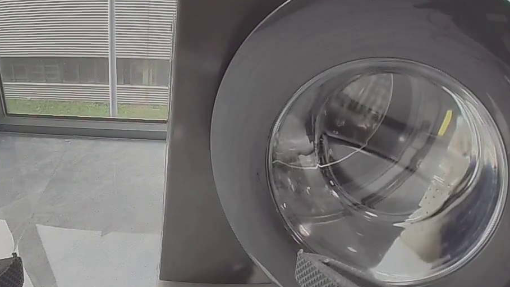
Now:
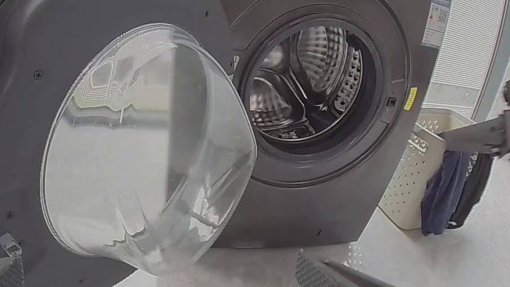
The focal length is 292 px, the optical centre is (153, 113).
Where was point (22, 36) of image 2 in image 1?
moved
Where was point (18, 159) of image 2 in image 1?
moved
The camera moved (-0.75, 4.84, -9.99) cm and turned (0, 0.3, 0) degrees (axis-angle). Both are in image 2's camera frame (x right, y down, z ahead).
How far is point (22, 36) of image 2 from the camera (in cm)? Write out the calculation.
Match in image 1: it moved, so can't triangulate
Estimated depth ≈ 19.1 cm
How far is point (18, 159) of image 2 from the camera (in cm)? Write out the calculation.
Match in image 1: it moved, so can't triangulate
Estimated depth ≈ 22.0 cm
